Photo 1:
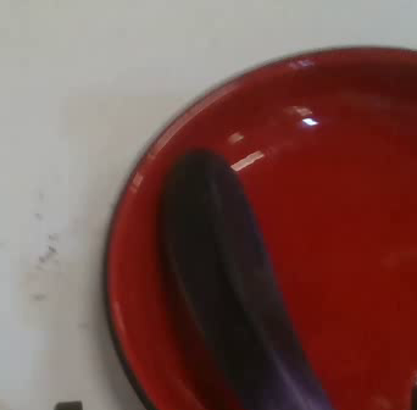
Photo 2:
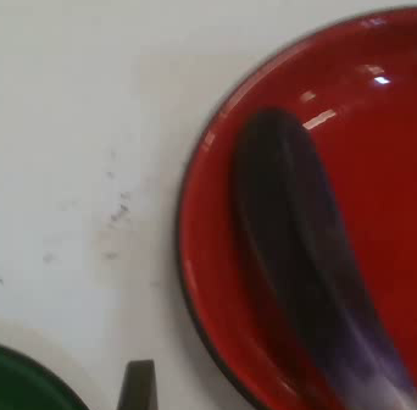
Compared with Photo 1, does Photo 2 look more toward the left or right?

left

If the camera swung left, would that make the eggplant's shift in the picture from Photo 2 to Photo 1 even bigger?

no

